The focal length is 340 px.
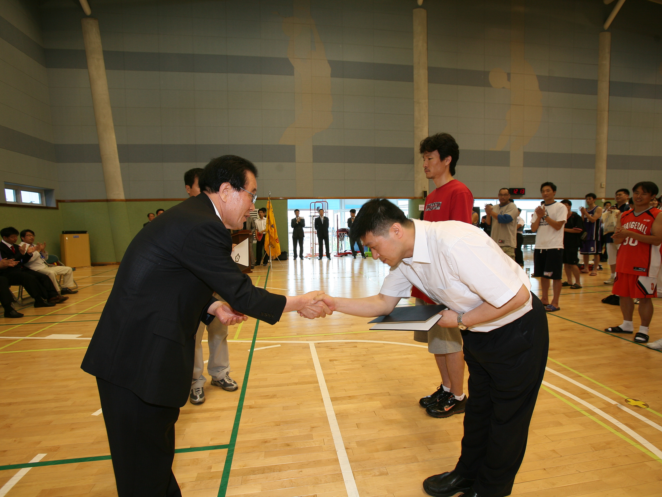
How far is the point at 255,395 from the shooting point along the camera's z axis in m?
3.06

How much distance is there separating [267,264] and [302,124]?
5.55 metres

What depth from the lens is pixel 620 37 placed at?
48.8 ft

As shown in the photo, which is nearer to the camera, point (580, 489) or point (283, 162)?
point (580, 489)

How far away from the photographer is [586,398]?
2.88 metres

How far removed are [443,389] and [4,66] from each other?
46.9ft

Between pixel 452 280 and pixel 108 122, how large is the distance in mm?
14234

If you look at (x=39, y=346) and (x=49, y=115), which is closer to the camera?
(x=39, y=346)

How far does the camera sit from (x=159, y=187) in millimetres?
12614

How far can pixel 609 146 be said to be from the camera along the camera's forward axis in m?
15.1

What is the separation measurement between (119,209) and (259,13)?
29.2ft

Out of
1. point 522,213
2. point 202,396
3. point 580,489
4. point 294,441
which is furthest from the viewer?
point 522,213

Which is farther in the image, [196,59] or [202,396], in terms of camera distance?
[196,59]

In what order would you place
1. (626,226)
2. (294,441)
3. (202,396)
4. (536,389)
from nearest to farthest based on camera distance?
(536,389), (294,441), (202,396), (626,226)

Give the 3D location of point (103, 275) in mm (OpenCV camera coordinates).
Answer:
(-6961, 837, 10444)

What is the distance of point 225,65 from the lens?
1273 centimetres

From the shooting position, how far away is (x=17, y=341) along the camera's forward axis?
461cm

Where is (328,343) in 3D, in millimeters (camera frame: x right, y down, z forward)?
(-41, 1213, 4359)

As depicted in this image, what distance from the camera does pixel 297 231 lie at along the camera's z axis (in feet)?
43.3

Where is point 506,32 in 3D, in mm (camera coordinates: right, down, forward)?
(7319, -8998, 14180)

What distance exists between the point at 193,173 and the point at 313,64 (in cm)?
1203

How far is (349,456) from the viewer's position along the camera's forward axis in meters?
2.23

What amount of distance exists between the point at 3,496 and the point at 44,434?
25.7 inches
